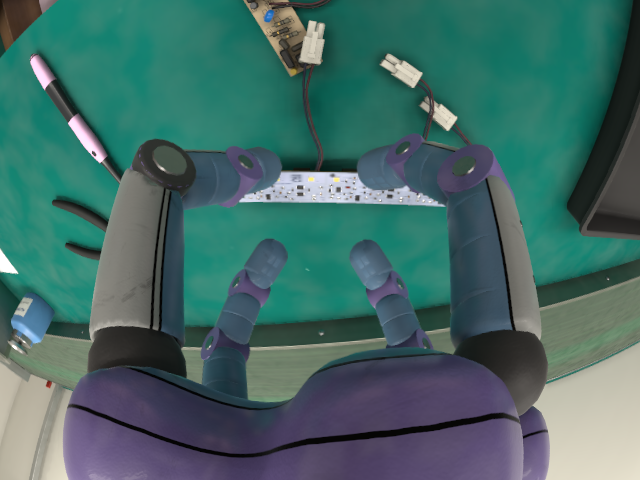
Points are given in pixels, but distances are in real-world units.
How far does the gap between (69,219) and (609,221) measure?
55.5 cm

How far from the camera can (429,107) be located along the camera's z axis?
0.503 feet

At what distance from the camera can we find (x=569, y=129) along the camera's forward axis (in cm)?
16.4

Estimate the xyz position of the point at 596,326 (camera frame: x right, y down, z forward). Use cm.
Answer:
(48.1, 15.0, 34.1)

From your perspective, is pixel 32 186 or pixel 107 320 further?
pixel 32 186

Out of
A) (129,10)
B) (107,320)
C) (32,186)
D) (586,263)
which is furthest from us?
(586,263)

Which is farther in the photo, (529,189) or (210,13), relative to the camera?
(529,189)

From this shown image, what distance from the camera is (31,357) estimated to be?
1.736 feet

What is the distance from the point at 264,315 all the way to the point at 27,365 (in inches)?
43.72

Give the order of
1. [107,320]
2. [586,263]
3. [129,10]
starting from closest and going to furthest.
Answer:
[107,320] < [129,10] < [586,263]

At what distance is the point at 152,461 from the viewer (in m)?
0.031

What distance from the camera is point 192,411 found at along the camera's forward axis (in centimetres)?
4.2

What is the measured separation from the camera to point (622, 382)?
527 mm

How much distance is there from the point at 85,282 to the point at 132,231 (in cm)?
35.2

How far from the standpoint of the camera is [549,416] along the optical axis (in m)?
0.569

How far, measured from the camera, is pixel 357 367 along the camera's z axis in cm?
3.4

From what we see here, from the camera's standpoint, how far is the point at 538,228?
233mm

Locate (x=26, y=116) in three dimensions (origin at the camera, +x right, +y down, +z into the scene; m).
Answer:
(-0.252, -0.106, 0.149)

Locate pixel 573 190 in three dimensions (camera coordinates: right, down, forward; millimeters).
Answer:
(232, -45, 199)

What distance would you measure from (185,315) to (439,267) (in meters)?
0.293

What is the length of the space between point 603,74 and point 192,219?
0.357m

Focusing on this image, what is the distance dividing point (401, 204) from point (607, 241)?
29.5 centimetres

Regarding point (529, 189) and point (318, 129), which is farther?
point (529, 189)
